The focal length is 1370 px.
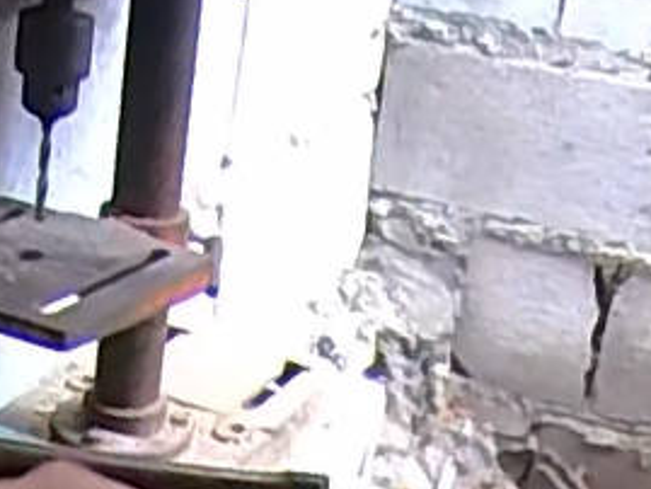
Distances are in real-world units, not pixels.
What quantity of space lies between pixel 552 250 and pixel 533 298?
0.213 feet

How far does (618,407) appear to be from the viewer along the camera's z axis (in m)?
1.654

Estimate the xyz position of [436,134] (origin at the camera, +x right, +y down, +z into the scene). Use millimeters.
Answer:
(138, -137, 1700)

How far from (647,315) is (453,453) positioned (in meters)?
0.283

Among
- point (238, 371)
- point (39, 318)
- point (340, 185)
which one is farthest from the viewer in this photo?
point (340, 185)

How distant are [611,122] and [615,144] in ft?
0.087

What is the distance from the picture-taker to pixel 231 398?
135.5 centimetres

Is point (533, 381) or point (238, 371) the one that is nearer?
point (238, 371)

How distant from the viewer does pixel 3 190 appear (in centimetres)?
96.1

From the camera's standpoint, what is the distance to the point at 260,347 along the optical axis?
4.626 feet

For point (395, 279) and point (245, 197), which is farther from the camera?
point (395, 279)

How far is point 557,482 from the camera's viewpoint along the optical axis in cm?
167.1

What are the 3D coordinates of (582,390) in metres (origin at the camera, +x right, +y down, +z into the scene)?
(0.310, 0.177, 1.660)

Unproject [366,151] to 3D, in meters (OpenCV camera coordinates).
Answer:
(0.051, -0.116, 1.707)

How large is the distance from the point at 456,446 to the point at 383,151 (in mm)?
378

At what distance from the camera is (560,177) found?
162.8cm

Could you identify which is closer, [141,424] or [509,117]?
[141,424]

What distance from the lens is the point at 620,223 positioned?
1.610 meters

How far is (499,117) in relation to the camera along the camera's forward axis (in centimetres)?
167.5

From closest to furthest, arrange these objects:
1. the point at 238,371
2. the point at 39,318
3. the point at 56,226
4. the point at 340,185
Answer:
the point at 39,318 → the point at 56,226 → the point at 238,371 → the point at 340,185

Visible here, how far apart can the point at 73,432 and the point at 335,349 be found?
68.6cm

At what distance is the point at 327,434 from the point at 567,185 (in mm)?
634

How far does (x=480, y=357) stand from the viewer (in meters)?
1.683
